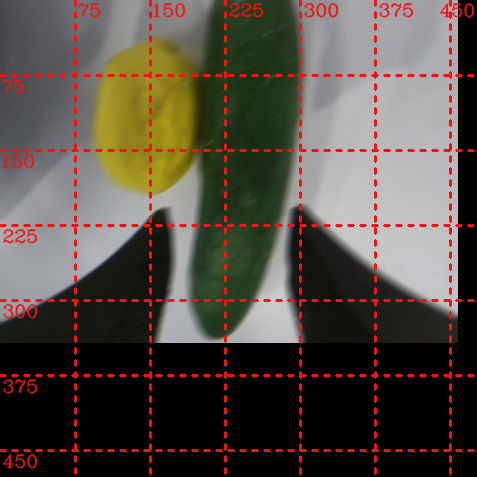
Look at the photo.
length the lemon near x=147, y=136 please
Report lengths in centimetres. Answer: Estimated 6.7 centimetres.
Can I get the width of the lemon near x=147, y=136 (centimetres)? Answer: It's about 4.3 centimetres across.
